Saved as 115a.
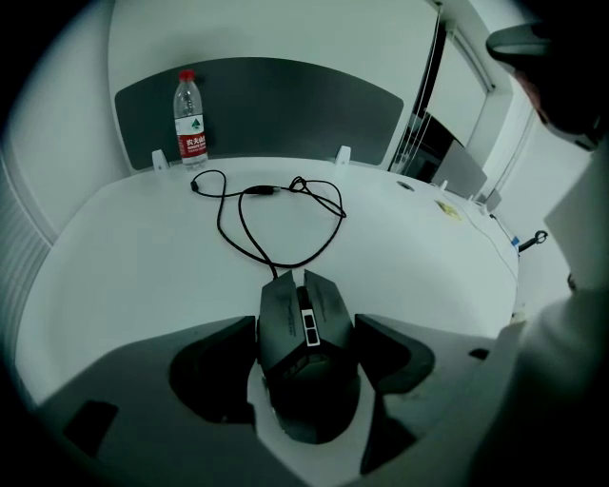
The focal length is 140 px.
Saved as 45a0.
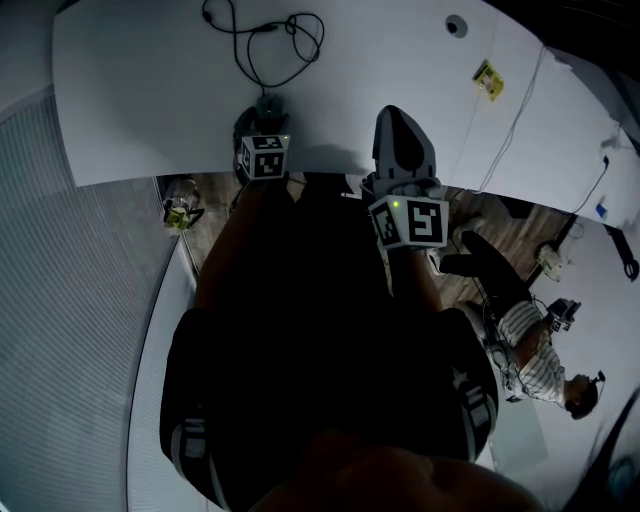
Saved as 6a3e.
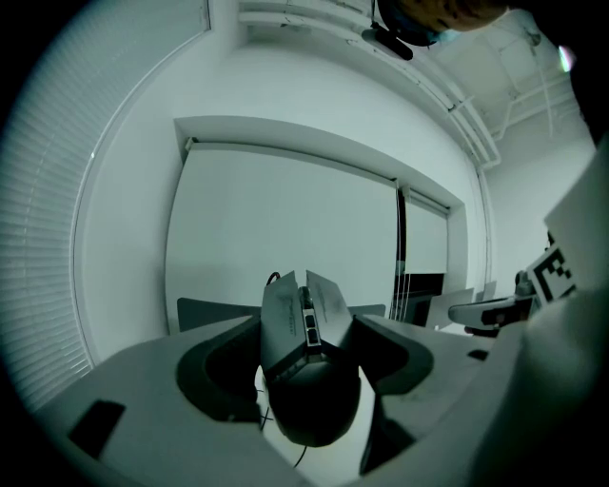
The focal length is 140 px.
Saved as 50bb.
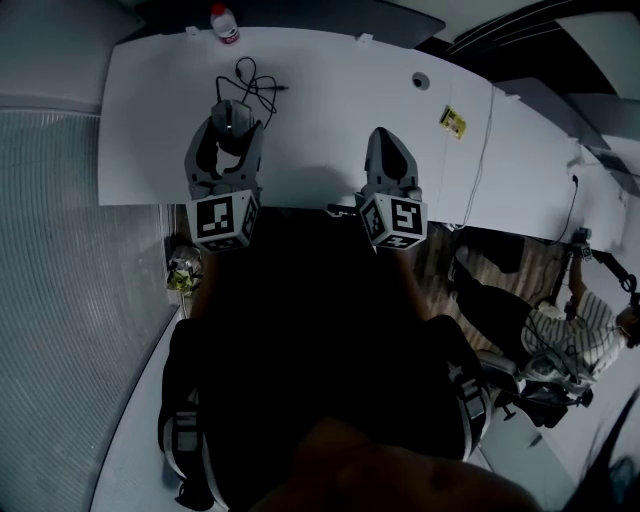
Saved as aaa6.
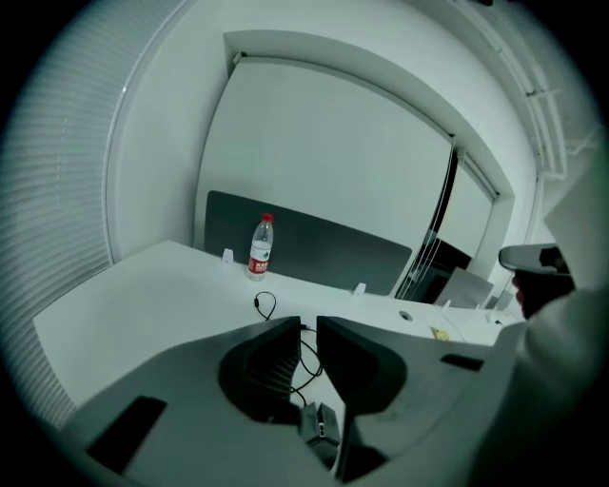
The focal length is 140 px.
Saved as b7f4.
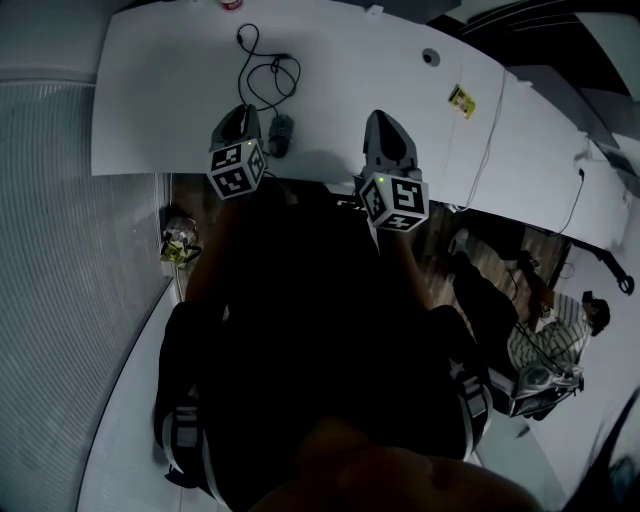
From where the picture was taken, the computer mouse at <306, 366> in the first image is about 7 centimetres away.
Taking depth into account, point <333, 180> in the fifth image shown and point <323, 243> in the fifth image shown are 31 centimetres apart.
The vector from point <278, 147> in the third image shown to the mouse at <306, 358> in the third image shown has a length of 87 centimetres.
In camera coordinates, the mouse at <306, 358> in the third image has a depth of 8 centimetres.
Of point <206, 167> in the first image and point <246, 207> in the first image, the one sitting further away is point <206, 167> in the first image.
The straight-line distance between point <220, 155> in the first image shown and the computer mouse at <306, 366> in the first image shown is 46 centimetres.
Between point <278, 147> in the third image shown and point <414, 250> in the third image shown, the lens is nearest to point <278, 147> in the third image shown.
